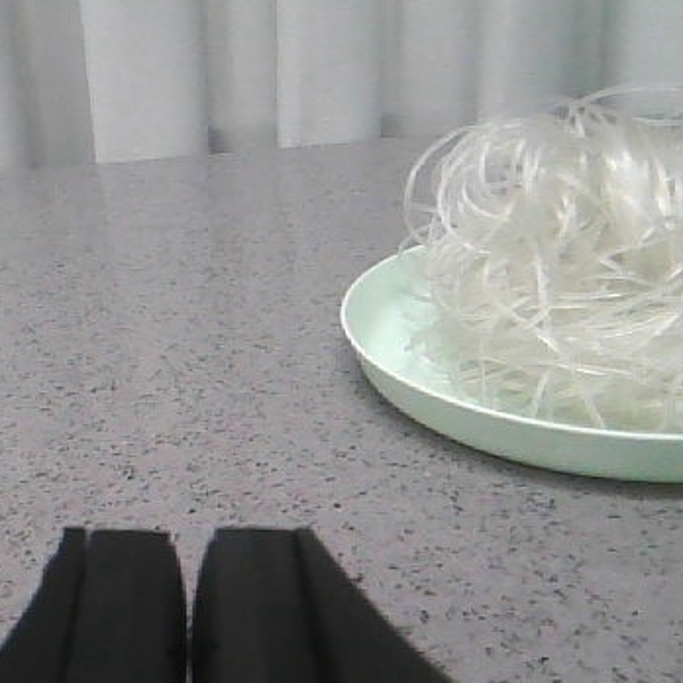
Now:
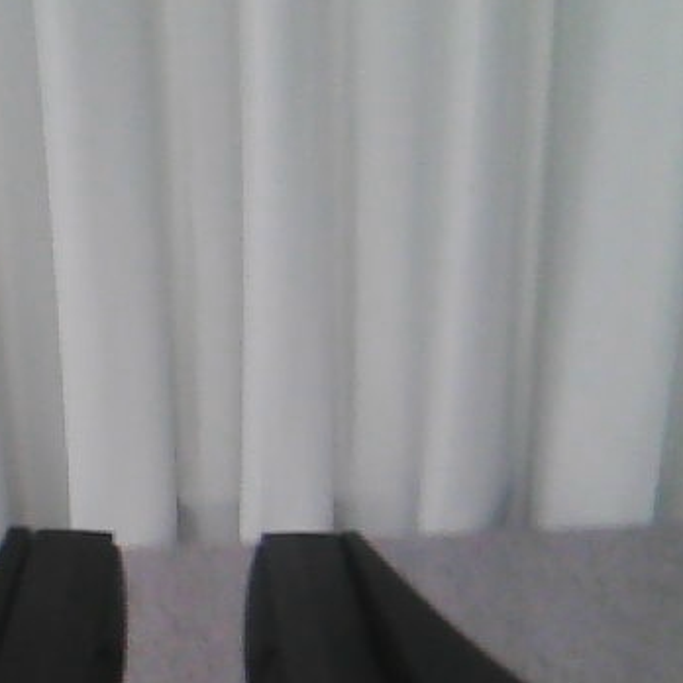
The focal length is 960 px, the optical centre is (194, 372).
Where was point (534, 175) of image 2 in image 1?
out of view
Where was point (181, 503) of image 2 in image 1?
[213, 127]
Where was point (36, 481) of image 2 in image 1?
[54, 100]
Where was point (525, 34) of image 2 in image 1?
out of view
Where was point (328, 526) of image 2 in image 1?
[374, 140]
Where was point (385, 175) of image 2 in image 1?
out of view
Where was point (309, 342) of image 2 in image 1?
out of view
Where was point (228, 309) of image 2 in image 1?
out of view
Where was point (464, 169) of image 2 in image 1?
out of view
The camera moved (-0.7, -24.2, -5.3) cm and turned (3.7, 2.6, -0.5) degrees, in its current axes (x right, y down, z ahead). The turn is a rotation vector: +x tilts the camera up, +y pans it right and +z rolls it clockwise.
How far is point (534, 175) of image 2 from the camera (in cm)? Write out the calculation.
In image 1: out of view, so can't triangulate
Estimated depth ≈ 68.0 cm
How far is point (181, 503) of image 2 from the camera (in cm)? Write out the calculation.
In image 1: (213, 127)
Lens distortion: small
Corrected for the turn = (213, 127) rotated by (-3.7, -2.6, 0.5) degrees = (171, 192)
Disparity in y = 192 - 503 = -311 px
Pixels from centre = 192 - 372 = -180 px
Depth = (focal length · move down - pixels from centre · move ahead) / disparity = (960 · (-24.2) - (-180) · (-5.3)) / (-311) = (-23232 - 954) / (-311) = -24186 / (-311) = 77.8 cm
